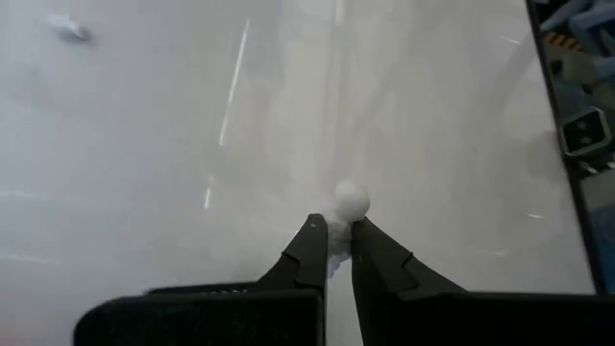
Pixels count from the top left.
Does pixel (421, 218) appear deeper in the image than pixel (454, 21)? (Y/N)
N
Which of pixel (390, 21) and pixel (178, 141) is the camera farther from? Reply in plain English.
It would be pixel (390, 21).
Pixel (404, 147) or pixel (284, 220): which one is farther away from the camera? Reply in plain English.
Farther: pixel (404, 147)
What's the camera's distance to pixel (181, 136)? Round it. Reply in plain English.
Approximately 0.28 m.
